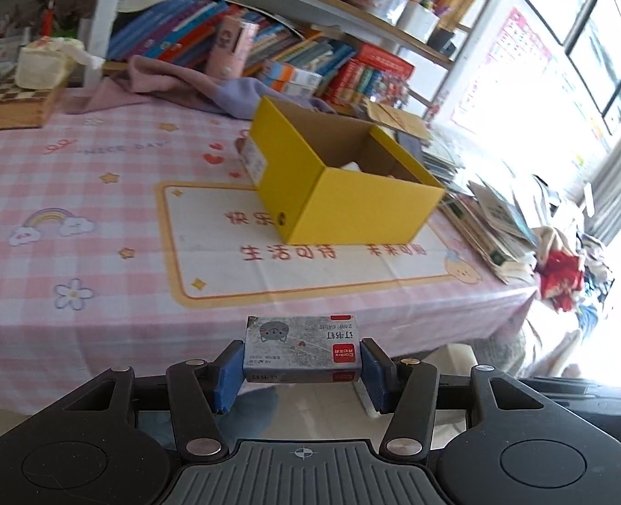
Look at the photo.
The actual distance between the spot at (177, 351) and the spot at (364, 6) is close to 84 cm.
The actual distance between the spot at (422, 315) and the spot at (243, 361) is close to 42 cm.
The actual distance between the spot at (334, 396) and the spot at (141, 285) is close to 102 cm.
The z-distance from the camera to the spot at (364, 6) is 68 cm.
Between the spot at (141, 285) and the spot at (422, 315), the one that lies farther from the camera is the spot at (422, 315).
